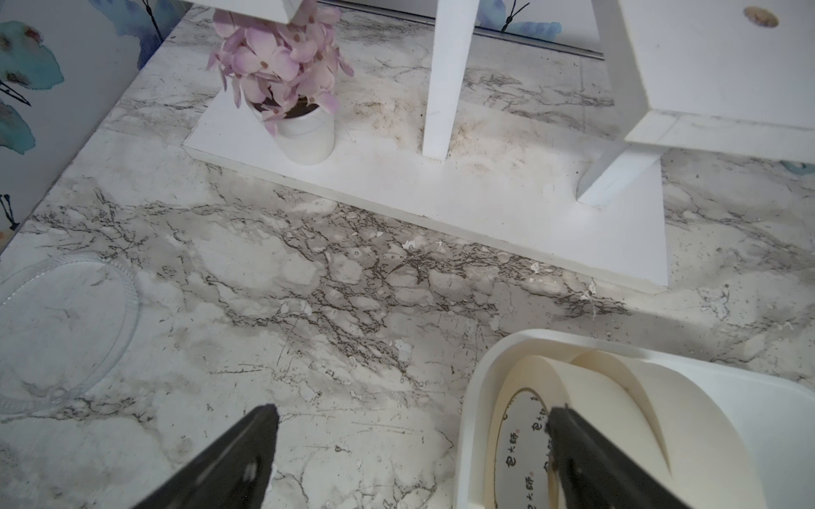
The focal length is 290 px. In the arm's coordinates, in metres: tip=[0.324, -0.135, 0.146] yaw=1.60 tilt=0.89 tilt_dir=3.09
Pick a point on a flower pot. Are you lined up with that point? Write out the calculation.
Flower pot: pixel (304, 138)
Where the gripper would land if lowered straight down: (395, 406)
Error right in the image ≈ -0.082 m
Error up in the image ≈ 0.190 m
Image right, in the arm's axes = (cos(yaw), sin(yaw)) = (cos(1.60), sin(1.60)) = (-0.029, 1.000)
Image up, in the arm's axes = (-sin(yaw), cos(yaw)) = (-1.000, -0.029)
Move = error right × image right + error up × image up = -0.082 × (-0.029, 1.000) + 0.190 × (-1.000, -0.029) = (-0.188, -0.088) m
Goal = tip + move = (0.324, -0.135) + (-0.188, -0.088) = (0.136, -0.223) m
Length of the move = √((-0.188)² + (-0.088)²) = 0.208 m
Lined up (within 0.02 m)? 0.208 ≥ 0.02, so no
